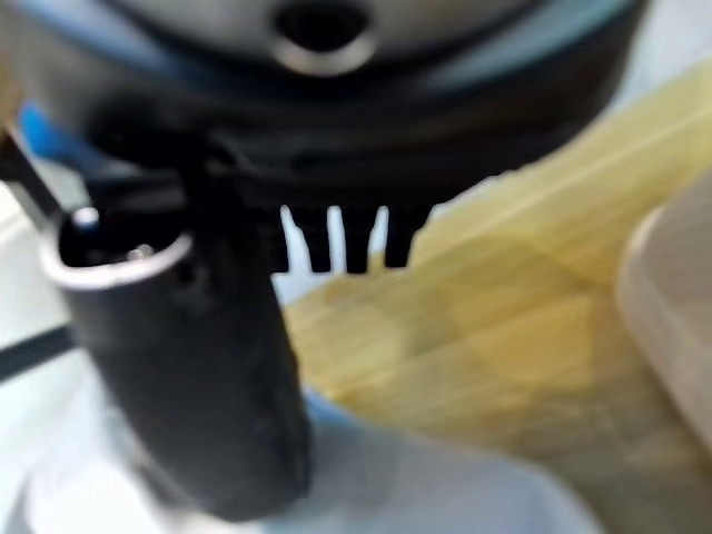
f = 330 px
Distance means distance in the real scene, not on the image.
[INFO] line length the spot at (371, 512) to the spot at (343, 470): 1.5 centimetres
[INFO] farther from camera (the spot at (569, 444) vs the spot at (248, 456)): the spot at (569, 444)
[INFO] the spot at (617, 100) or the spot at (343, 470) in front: the spot at (343, 470)
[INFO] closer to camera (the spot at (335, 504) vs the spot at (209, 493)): the spot at (209, 493)
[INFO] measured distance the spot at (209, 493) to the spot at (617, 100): 26.1 centimetres
